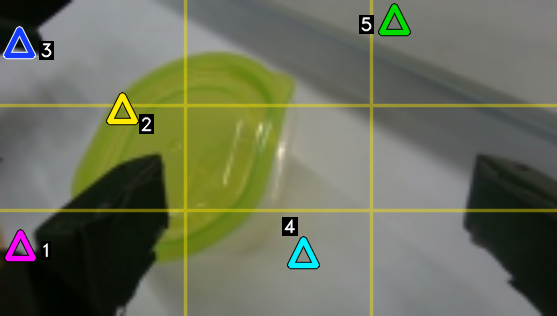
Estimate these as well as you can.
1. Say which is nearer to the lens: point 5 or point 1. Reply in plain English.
Measured from the camera, the closer of point 5 and point 1 is point 5.
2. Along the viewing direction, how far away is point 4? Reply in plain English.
In camera coordinates, point 4 has a depth of 6.8 inches.
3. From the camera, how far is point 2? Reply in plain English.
The camera is separated from point 2 by 6.8 inches.
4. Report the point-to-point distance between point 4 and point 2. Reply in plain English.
As the crow flies, point 4 to point 2 is 4.7 inches.
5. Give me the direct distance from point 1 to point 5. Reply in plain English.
Point 1 and point 5 sit about 11.7 inches from each other.
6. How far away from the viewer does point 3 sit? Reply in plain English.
Point 3 is at a depth of 9.7 inches.
